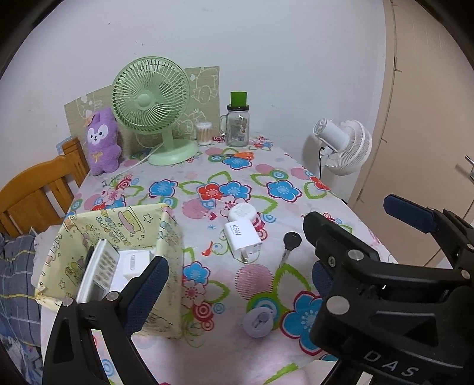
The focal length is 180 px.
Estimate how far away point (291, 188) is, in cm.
42.4
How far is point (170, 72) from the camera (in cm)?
31.9
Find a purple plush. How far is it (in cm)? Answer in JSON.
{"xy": [102, 142], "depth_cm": 43.6}
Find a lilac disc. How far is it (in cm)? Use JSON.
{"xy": [256, 322], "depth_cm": 19.7}
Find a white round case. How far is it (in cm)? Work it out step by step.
Position in the image: (243, 212)
Edge pixels: (228, 211), (257, 212)
Size in pixels = sqrt((257 - 228)^2 + (212 - 211)^2) = 29 px
Real size: about 5.2 cm
Depth = focal length * real size / size in pixels = 180 * 5.2 / 29 = 32.3 cm
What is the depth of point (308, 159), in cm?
94.3
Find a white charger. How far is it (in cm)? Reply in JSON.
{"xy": [241, 237], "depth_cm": 28.1}
